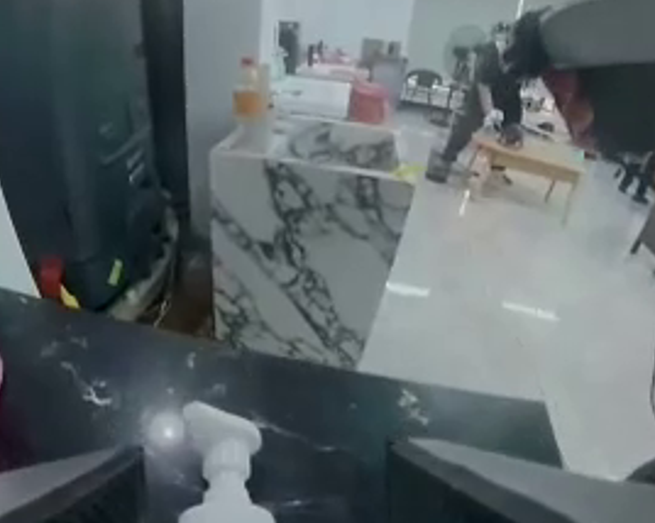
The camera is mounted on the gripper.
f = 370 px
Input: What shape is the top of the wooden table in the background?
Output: The wooden table has a rectangular top.
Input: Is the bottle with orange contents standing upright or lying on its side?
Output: Standing upright
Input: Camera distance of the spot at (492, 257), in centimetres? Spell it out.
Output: two hundred fifty-one centimetres
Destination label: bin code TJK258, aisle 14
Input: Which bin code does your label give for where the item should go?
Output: Bin code TJK258
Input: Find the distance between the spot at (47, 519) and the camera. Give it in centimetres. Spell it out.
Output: four centimetres
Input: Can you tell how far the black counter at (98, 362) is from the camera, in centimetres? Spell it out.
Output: twenty-three centimetres
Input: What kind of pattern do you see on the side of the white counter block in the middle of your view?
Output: Marbled
